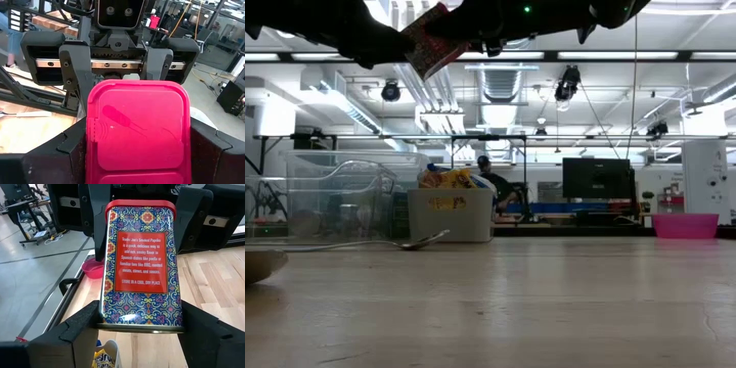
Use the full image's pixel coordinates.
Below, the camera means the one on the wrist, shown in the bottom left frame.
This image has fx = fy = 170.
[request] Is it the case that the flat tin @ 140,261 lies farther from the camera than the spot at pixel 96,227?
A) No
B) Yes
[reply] A) No
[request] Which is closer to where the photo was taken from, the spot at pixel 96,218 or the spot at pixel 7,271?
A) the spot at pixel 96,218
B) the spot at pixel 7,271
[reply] A) the spot at pixel 96,218
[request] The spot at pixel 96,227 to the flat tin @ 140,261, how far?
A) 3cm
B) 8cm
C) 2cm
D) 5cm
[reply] D) 5cm
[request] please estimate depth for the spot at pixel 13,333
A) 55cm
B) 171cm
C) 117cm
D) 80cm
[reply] B) 171cm
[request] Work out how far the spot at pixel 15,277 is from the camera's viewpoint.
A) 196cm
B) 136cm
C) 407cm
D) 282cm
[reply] D) 282cm
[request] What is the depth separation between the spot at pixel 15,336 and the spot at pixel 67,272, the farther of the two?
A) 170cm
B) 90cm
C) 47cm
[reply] B) 90cm
